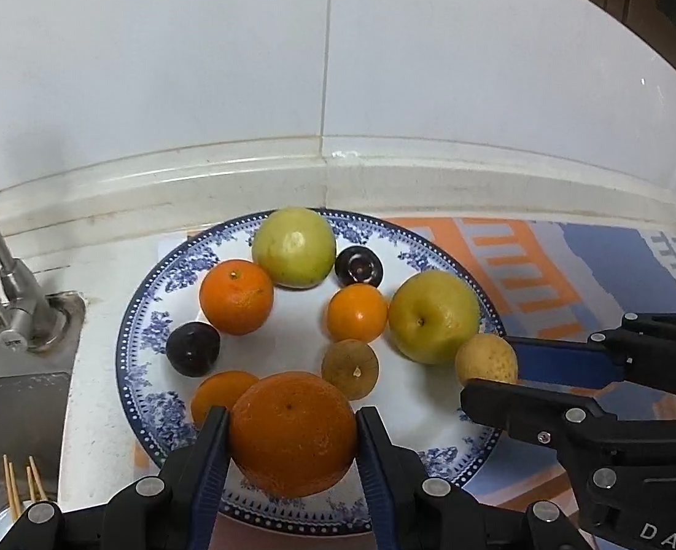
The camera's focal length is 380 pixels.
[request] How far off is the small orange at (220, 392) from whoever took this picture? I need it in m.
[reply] ~0.144m
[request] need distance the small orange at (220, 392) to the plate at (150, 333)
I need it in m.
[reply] ~0.068m
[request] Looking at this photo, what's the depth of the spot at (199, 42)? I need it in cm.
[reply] ~20.3cm
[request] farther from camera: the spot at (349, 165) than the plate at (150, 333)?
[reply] yes
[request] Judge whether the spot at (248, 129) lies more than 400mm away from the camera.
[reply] no
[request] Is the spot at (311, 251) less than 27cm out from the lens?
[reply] yes
